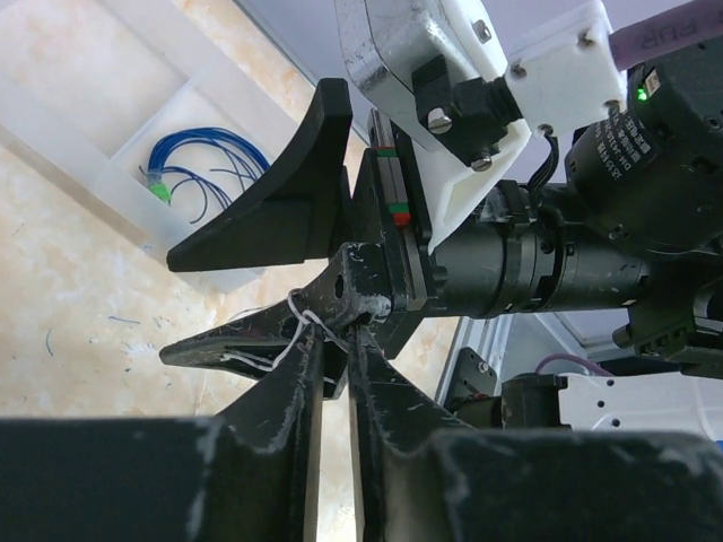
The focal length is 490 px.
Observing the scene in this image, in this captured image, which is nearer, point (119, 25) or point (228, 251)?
point (228, 251)

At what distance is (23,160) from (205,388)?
0.229m

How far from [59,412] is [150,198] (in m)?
0.167

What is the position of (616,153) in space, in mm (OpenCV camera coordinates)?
(80, -37, 158)

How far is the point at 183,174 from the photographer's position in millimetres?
442

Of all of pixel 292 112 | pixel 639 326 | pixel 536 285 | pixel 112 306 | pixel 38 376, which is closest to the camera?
pixel 536 285

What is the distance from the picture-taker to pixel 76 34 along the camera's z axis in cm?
41.4

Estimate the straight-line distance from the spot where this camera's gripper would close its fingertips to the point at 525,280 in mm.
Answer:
84

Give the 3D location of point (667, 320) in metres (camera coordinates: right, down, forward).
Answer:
(0.125, 0.020, 0.206)

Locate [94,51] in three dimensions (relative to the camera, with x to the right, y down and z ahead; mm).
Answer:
(-240, -197, 421)

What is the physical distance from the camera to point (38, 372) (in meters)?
0.326

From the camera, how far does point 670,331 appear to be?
0.204 meters

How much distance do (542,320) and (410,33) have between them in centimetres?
75.8

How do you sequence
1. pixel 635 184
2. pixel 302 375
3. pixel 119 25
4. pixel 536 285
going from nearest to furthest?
pixel 302 375, pixel 635 184, pixel 536 285, pixel 119 25

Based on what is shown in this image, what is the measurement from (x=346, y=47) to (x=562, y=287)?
12.8cm

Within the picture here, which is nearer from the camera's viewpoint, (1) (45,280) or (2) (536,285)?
(2) (536,285)

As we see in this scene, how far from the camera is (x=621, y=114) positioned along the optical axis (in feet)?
0.508

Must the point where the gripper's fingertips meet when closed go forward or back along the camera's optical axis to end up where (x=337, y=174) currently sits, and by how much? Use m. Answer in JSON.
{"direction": "forward", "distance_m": 0.048}

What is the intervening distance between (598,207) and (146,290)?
0.344 metres

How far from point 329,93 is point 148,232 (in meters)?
0.285

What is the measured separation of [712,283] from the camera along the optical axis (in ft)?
0.629

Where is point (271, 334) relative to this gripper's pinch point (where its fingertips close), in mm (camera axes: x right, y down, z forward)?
(-25, 4, 30)

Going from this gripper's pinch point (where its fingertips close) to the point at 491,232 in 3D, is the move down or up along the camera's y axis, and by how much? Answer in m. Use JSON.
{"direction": "up", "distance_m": 0.034}

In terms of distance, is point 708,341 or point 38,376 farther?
point 38,376

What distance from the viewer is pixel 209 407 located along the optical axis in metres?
0.082

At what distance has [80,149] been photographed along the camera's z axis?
0.347 m

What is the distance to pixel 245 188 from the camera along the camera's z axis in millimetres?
485
